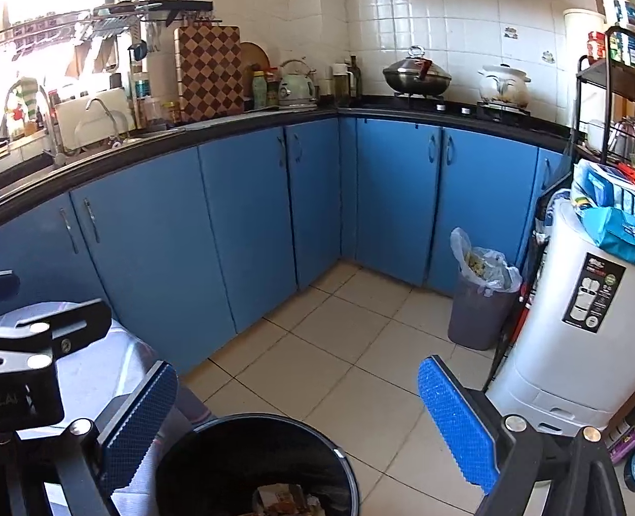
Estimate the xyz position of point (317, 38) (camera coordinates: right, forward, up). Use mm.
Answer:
(21, 1379, 1183)

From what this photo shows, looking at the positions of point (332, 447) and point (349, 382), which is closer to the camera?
point (332, 447)

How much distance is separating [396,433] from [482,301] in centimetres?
51.4

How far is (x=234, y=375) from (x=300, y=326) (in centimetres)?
33.9

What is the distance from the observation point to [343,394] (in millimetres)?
936

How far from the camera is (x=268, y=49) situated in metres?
1.43

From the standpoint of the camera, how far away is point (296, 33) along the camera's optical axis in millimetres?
1419

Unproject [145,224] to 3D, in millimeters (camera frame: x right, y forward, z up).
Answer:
(-437, 709, 91)

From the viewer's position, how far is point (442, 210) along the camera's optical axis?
3.811ft

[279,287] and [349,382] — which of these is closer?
[349,382]

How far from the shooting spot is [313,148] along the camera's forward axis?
1173mm

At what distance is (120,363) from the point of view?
293 mm

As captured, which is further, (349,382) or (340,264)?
(340,264)

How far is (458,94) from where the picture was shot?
1.33 meters

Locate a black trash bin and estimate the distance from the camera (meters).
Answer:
[217,447], 0.329 meters

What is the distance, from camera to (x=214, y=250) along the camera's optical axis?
3.051ft

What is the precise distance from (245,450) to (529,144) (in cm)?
117.8

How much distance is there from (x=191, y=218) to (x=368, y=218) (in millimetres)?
822

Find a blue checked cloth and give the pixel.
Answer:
(105, 369)
